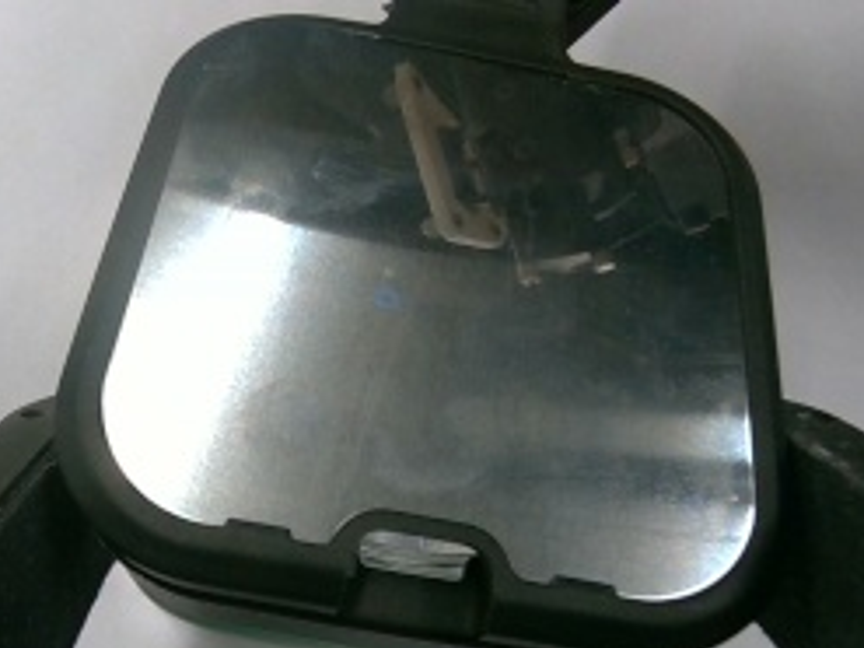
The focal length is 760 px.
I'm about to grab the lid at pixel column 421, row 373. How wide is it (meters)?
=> Looks like 0.069 meters.
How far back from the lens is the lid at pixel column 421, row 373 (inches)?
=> The lid at pixel column 421, row 373 sits about 2.9 inches away.
